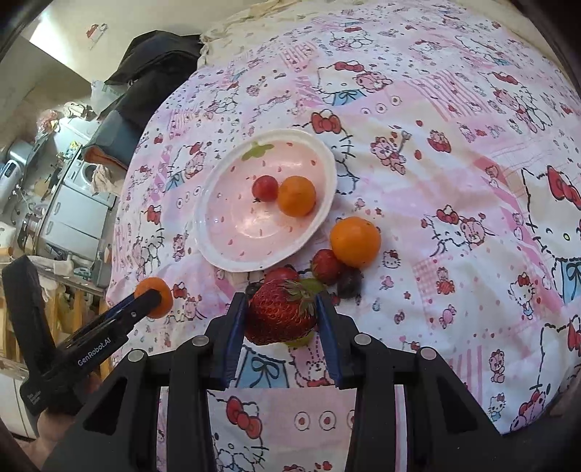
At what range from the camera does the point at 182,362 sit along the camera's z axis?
60 mm

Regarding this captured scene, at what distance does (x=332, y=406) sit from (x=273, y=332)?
0.352 feet

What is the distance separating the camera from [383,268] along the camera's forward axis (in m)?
0.178

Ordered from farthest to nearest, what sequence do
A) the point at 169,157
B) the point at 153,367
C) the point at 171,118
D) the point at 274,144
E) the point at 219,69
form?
1. the point at 219,69
2. the point at 171,118
3. the point at 169,157
4. the point at 274,144
5. the point at 153,367

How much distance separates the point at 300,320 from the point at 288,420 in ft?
0.423

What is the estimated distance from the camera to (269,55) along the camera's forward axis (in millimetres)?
437

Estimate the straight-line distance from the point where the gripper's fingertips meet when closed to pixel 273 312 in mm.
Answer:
29

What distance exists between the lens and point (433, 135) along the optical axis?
17.7 centimetres

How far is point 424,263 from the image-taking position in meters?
0.153

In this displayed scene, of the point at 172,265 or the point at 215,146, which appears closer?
the point at 172,265

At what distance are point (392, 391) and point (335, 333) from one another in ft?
0.113

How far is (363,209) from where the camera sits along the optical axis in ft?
0.665

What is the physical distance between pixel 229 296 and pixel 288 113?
0.266m

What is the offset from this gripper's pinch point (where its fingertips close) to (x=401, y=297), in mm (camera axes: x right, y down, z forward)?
(94, 8, 26)

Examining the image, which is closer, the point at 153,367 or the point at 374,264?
the point at 153,367

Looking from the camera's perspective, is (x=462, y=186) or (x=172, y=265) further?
(x=172, y=265)

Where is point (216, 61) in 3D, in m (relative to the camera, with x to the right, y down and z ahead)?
(-0.263, -0.726, 0.660)

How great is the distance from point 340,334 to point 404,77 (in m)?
0.330

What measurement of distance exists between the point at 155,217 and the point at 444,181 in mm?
417

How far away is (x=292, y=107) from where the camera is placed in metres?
0.293

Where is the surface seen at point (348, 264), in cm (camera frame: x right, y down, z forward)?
(5.6, 1.9, 18.0)

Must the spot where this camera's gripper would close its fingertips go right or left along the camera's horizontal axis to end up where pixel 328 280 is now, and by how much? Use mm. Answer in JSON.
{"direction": "right", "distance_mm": 40}

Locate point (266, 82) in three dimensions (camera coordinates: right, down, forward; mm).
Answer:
(-31, -331, 381)

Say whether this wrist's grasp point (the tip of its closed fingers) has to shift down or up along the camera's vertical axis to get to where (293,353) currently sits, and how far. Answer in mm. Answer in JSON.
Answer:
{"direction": "down", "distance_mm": 62}

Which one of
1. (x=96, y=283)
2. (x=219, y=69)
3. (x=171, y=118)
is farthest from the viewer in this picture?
(x=96, y=283)

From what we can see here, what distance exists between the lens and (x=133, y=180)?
0.422m

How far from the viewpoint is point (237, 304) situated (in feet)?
0.329
